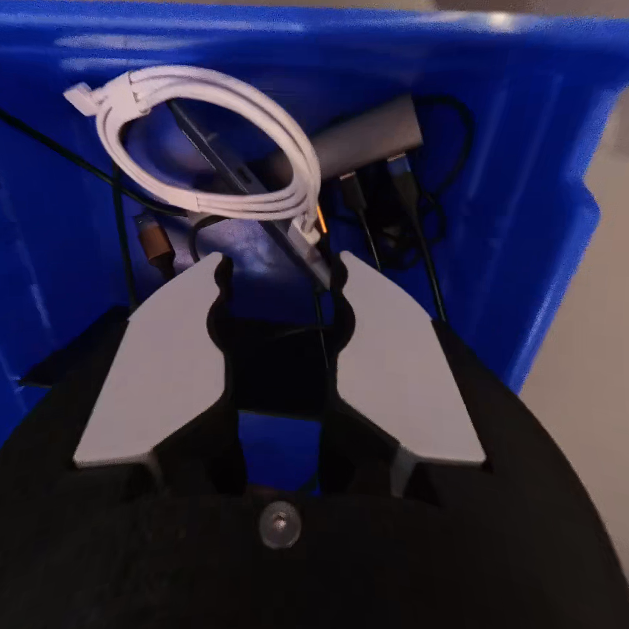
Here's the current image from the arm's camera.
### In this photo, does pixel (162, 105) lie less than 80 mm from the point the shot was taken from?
no

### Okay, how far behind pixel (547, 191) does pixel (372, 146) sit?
38 mm

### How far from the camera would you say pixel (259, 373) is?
182 mm

